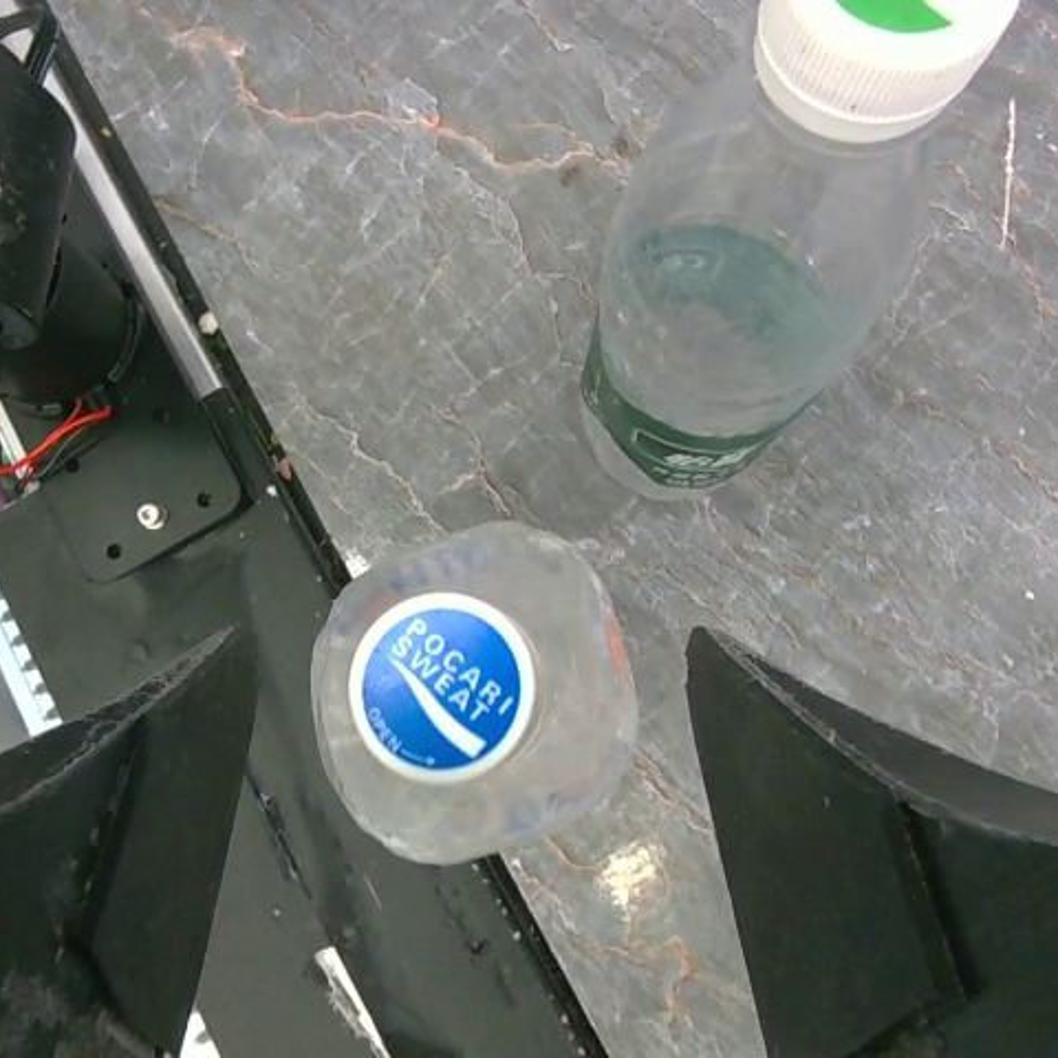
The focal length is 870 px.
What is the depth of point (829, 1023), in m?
0.09
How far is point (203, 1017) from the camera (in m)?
0.30
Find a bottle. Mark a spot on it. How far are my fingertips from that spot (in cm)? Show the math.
Where the fingertips would meet: pixel (471, 651), depth ≈ 14.9 cm
Bottle: pixel (774, 210), depth ≈ 15.3 cm
Forward = object depth - fingertip depth = 15.3 - 14.9 = 0.4 cm
Right of the fingertips ≈ 5.4 cm
Down from the fingertips ≈ -7.8 cm
Distance = √(forward² + right² + down²) = √(0.4² + 5.4² + (-7.8)²) = 9.5 cm
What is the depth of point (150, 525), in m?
0.33
